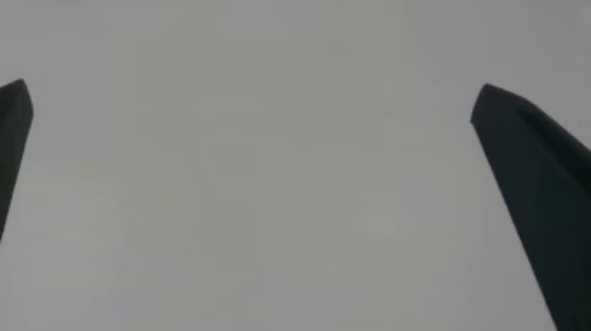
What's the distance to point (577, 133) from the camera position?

It's 34.8 centimetres away.

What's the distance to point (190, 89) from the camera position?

It's 33.8 centimetres away.

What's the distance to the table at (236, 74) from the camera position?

It's 35.2 centimetres away.

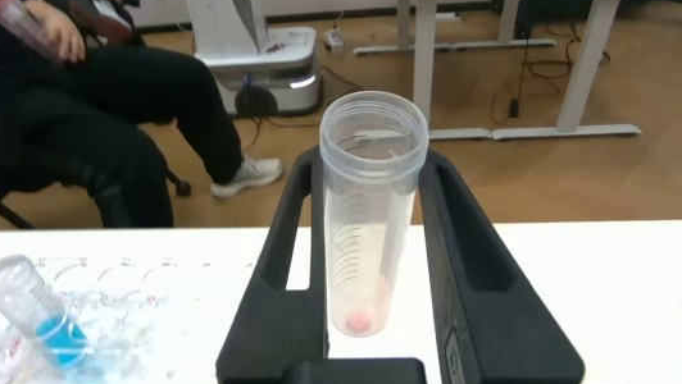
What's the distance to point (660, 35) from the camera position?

It's 237.5 centimetres away.

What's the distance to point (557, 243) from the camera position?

It's 38.9 centimetres away.

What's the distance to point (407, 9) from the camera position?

It's 233.8 centimetres away.

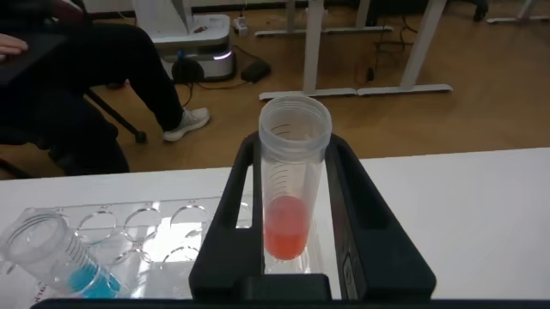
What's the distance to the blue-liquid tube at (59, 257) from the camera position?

It's 16.2 centimetres away.

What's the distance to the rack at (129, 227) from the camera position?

It's 27.6 centimetres away.

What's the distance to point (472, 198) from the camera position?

It's 30.1 centimetres away.

